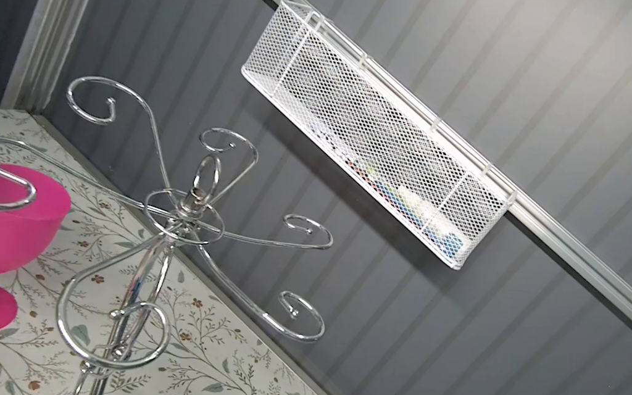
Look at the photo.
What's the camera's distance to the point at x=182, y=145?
82.6 centimetres
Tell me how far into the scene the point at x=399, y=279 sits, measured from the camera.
67.0 centimetres
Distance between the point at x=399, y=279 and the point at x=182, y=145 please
46.0 centimetres
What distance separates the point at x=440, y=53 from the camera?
60.0 centimetres
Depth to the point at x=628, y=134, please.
50.0 centimetres
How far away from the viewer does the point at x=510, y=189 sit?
56.2 centimetres
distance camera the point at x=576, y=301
55.1 centimetres
